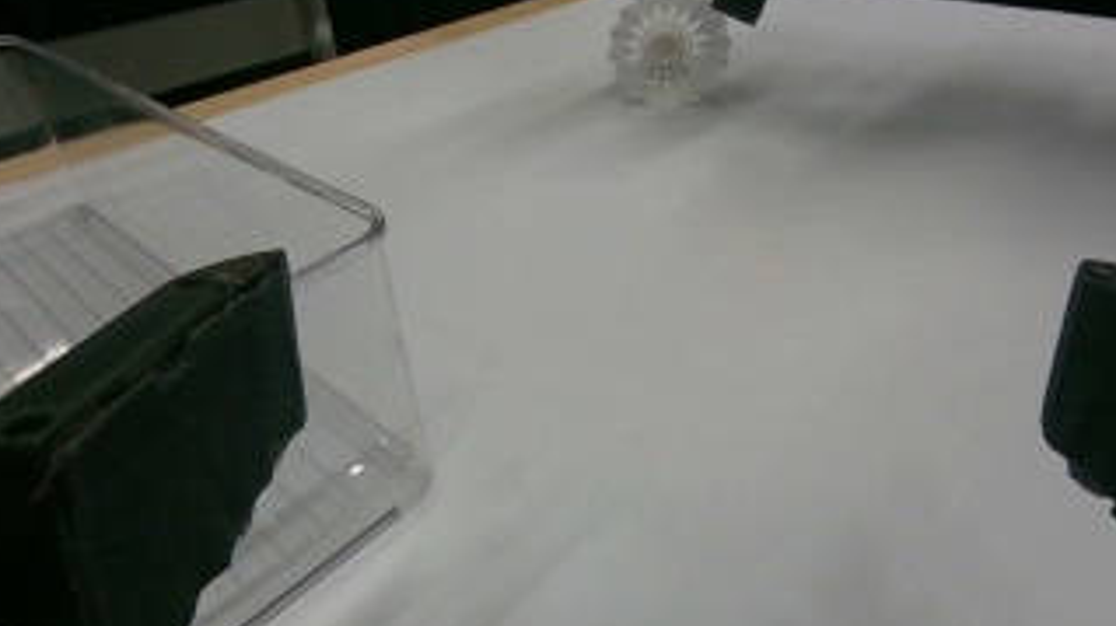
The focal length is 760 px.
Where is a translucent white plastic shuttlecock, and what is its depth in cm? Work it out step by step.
Location: (669, 43)
Opposite edges: (613, 45), (729, 45)
Size in the image = 729 − 613 = 116 px
True size ≈ 6.3 cm
Distance from the camera = focal length × true size / size in the image = 760 × 6.3 / 116 = 41.3 cm
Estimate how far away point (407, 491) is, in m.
0.192
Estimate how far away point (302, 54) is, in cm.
203.5
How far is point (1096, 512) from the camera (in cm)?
18.5
